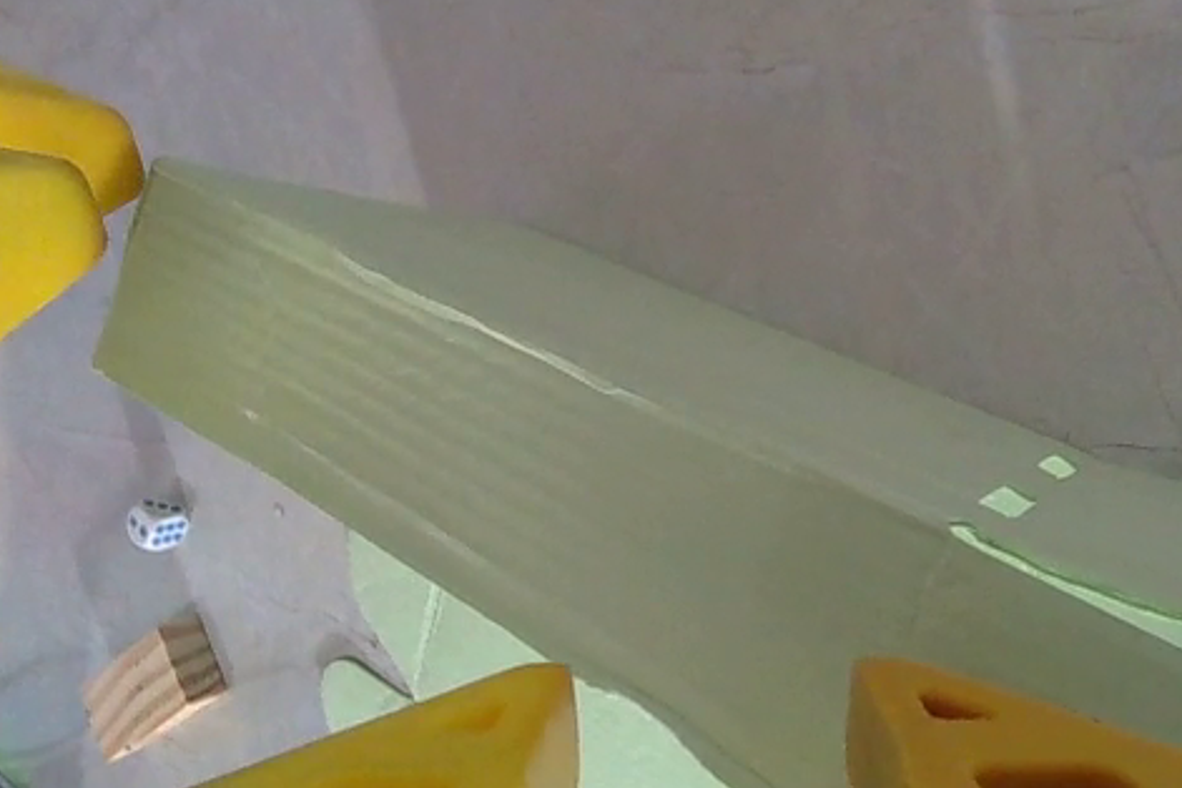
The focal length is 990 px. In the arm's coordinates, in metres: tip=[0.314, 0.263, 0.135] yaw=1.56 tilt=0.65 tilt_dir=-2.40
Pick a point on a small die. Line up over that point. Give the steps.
Small die: pixel (156, 525)
Spot straight below the gripper: (774, 667)
Offset right in the picture ~ -0.266 m
Offset up in the picture ~ -0.023 m (as if seen from straight overhead; perspective puts the point's pixel above the landing spot)
Picture right, in the arm's axes = (cos(yaw), sin(yaw)) = (cos(1.56), sin(1.56)) = (0.011, 1.000)
Picture up, in the arm's axes = (-sin(yaw), cos(yaw)) = (-1.000, 0.011)
Move = offset right * picture right + offset up * picture up = -0.266 * (0.011, 1.000) + (-0.023) * (-1.000, 0.011) = (0.020, -0.266) m
Target = tip + move = (0.314, 0.263) + (0.020, -0.266) = (0.334, -0.003) m
Length of the move = sqrt(0.020**2 + (-0.266)**2) = 0.267 m
Already lined up (within 0.02 m)? 0.267 >= 0.02, so no
